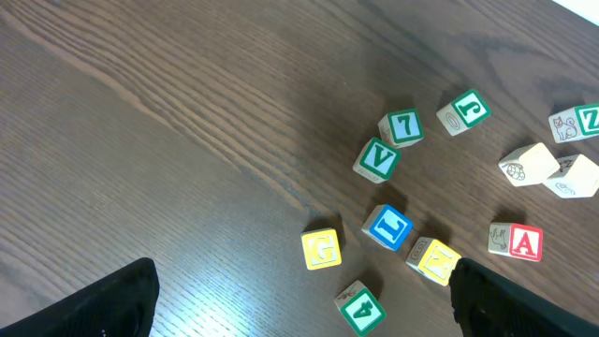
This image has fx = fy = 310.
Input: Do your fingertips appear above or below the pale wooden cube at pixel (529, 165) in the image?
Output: Below
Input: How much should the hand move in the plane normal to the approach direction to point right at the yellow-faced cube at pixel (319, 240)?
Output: Right: 0.016 meters and down: 0.099 meters
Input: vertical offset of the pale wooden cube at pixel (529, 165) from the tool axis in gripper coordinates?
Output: Down: 0.048 meters
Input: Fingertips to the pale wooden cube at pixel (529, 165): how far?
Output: Approximately 0.284 meters
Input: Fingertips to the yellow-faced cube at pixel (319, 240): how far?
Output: Approximately 0.171 meters
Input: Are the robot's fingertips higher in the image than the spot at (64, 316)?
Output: Yes
